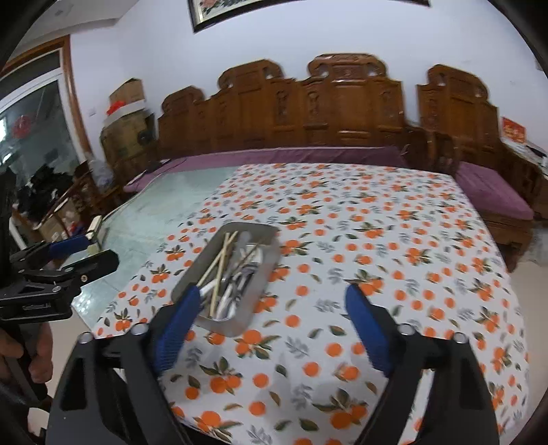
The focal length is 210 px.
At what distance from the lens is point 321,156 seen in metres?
1.106

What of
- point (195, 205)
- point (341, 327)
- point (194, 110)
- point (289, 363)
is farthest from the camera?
point (194, 110)

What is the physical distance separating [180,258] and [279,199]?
30.2 centimetres

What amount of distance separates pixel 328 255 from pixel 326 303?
10.4 cm

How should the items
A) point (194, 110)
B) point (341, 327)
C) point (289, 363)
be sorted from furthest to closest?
point (194, 110) → point (341, 327) → point (289, 363)

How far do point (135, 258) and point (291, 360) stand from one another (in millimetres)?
478

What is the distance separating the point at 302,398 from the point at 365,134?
1.360 metres

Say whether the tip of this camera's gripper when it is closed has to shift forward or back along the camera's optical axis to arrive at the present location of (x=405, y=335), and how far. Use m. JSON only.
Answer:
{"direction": "back", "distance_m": 0.062}

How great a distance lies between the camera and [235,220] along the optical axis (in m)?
0.529

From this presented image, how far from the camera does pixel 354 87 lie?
1.034m

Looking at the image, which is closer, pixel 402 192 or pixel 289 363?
pixel 289 363

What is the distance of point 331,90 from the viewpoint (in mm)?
1101

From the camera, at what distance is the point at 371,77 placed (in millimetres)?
955

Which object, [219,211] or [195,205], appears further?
[195,205]

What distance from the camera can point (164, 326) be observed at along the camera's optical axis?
0.080m

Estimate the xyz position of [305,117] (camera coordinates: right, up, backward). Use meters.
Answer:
(0.215, 0.749, -1.244)

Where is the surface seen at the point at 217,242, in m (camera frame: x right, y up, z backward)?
(-0.110, -0.023, -0.410)

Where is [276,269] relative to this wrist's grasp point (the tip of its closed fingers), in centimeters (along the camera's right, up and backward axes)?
(0.6, -3.4, -25.1)

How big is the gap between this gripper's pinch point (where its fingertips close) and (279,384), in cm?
18.2

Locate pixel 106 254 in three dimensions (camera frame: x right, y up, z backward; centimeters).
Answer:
(-13.3, -1.9, -12.9)

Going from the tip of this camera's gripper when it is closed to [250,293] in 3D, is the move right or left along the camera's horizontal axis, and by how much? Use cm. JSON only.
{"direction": "left", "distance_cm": 3.4}

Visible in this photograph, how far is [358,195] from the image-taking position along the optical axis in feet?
1.750

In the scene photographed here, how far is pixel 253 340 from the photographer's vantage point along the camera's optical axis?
27.6 cm

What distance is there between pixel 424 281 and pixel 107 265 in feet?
1.413

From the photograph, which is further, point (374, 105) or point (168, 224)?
point (374, 105)

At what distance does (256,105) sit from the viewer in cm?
132.4

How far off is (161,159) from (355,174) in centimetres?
192.5
